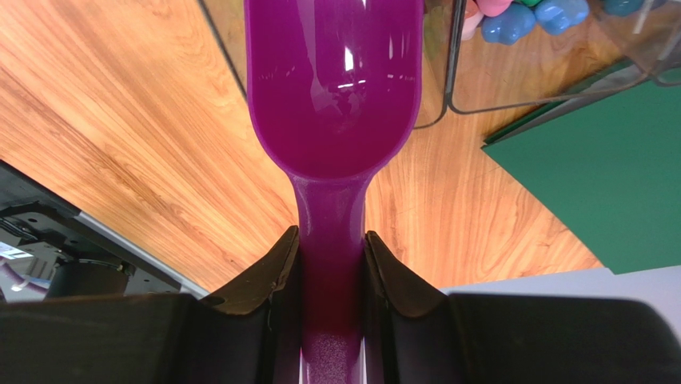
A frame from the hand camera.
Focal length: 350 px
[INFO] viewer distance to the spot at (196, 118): 21.7 centimetres
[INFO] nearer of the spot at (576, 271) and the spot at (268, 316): the spot at (268, 316)
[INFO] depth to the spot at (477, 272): 45.6 centimetres
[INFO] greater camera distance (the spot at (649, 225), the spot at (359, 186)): the spot at (649, 225)
